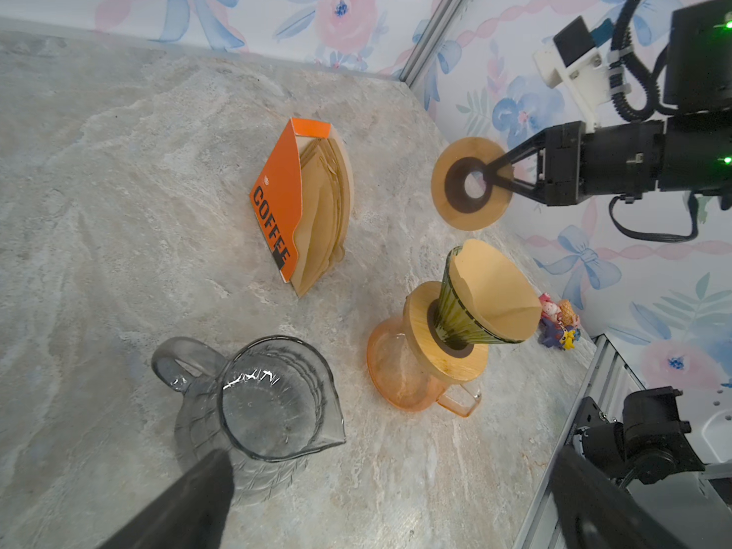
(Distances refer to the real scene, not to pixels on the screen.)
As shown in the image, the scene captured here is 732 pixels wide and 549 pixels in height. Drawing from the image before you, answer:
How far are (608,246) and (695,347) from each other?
0.234 meters

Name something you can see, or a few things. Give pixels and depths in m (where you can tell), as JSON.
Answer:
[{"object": "wooden ring", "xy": [471, 183]}, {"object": "green dripper", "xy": [463, 320], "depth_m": 0.265}, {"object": "brown paper coffee filter", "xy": [494, 288], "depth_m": 0.311}, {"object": "clear glass carafe", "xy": [263, 407]}]

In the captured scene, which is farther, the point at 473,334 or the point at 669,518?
the point at 669,518

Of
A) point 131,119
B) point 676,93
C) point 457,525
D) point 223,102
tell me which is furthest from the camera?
point 223,102

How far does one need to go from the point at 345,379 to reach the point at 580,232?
59.6cm

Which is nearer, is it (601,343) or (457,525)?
(457,525)

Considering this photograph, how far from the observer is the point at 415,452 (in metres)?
0.358

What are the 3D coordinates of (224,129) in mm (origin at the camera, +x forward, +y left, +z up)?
(450, 181, 175)

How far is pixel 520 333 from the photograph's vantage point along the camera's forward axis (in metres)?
0.266

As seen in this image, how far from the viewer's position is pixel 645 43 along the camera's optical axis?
0.517 metres

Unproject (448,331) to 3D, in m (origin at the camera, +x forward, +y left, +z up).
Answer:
(0.304, -0.078, -0.050)

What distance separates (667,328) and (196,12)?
946 mm

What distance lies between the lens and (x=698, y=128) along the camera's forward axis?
23.3 centimetres

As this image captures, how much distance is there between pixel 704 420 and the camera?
33.8 centimetres

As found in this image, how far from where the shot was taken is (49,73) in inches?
14.76

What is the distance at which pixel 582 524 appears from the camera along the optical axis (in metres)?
0.075

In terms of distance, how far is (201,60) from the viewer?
1.614 feet

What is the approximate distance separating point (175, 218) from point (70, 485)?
8.73 inches
